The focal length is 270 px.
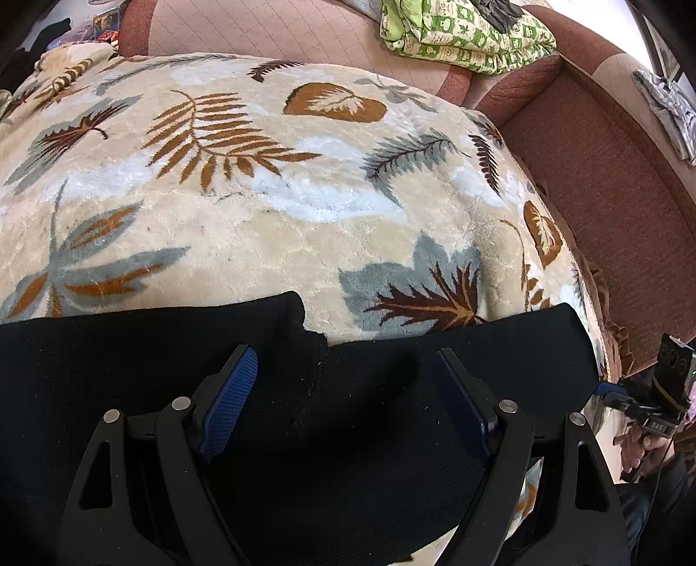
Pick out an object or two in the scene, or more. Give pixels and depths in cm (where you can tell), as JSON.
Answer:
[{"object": "green patterned quilt", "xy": [465, 34]}, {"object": "reddish sofa", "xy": [609, 196]}, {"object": "leaf-patterned blanket", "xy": [260, 217], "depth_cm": 16.2}]

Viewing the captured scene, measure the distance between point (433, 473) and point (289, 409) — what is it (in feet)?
0.269

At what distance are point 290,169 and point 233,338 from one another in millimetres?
137

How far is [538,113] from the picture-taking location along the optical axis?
46.8 cm

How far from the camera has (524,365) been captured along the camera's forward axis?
6.72 inches

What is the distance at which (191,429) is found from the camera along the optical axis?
62mm

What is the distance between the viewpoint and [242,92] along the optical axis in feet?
0.743

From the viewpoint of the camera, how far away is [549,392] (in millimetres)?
167

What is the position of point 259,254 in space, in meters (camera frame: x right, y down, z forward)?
(-0.050, -0.018, 0.151)

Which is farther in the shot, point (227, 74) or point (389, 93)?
point (389, 93)

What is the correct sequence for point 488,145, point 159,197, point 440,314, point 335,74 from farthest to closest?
point 488,145, point 335,74, point 440,314, point 159,197

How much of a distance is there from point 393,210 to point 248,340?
149mm

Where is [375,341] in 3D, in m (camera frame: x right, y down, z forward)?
(0.017, 0.031, 0.144)

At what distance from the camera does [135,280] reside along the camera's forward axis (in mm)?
113

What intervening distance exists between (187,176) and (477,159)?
1.313 feet

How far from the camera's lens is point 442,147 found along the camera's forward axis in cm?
28.6

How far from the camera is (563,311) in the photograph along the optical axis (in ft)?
0.764

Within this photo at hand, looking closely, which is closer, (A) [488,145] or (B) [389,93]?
(B) [389,93]
